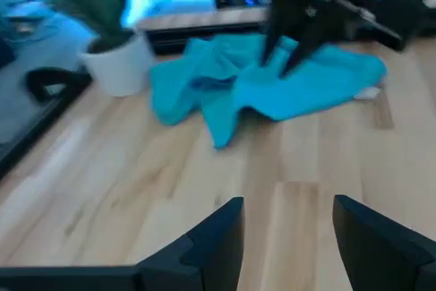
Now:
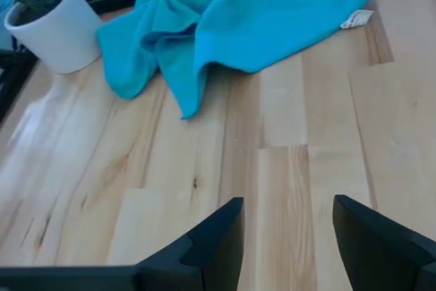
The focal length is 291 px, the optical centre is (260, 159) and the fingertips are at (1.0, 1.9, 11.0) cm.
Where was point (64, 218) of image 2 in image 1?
[95, 214]
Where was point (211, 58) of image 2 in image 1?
[247, 103]
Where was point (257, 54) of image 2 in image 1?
[283, 107]
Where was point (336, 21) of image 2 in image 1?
[350, 93]
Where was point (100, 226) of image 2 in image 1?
[127, 225]
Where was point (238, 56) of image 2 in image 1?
[269, 105]
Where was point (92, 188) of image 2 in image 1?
[125, 193]
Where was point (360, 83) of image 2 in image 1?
[365, 142]
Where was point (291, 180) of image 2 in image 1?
[301, 211]
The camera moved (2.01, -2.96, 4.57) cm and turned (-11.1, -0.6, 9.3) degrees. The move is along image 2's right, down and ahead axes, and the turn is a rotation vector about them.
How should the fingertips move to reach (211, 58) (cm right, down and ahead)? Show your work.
Same point in image 1: (247, 103)
Lens distortion: small
Corrected for the turn = (247, 103) rotated by (11.1, 0.6, -9.3) degrees = (235, 45)
Disparity in x = 235 − 211 = 24 px
Pixels from centre = 235 − 260 = -25 px
Depth = (focal length × move right − pixels from centre × move ahead) / disparity = (291 × 2.01 − (-25) × 4.57) / 24 = (584.91 − (-114.25)) / 24 = 699.16 / 24 = 29.1 cm
Right of the camera = (x − centre x) × depth / focal length = (211 − 260) × 29.1 / 291 = -4.9 cm
Down from the camera = (y − centre y) × depth / focal length = (58 − 159) × 29.1 / 291 = -10.1 cm
From the fingertips = (right, down, depth) − fingertips = (-4.9, -10.1, 29.1) − (1.0, 1.9, 11.0) = (-5.9, -12.0, 18.1) cm
Would the fingertips close on that exact spot? no
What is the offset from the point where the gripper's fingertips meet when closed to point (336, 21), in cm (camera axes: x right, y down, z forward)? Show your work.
Same point in image 1: (350, 93)
Lens distortion: small
Corrected for the turn = (350, 93) rotated by (11.1, 0.6, -9.3) degrees = (342, 15)
Disparity in x = 342 − 336 = 6 px, too small to triangulate
Depth by eye ≈ 30.9 cm
Right of the camera = (x − centre x) × depth / focal length = (336 − 260) × 30.9 / 291 = 8.1 cm
Down from the camera = (y − centre y) × depth / focal length = (21 − 159) × 30.9 / 291 = -14.7 cm
From the fingertips = (right, down, depth) − fingertips = (8.1, -14.7, 30.9) − (1.0, 1.9, 11.0) = (7.1, -16.6, 19.9) cm
Would the fingertips close on that exact spot? no
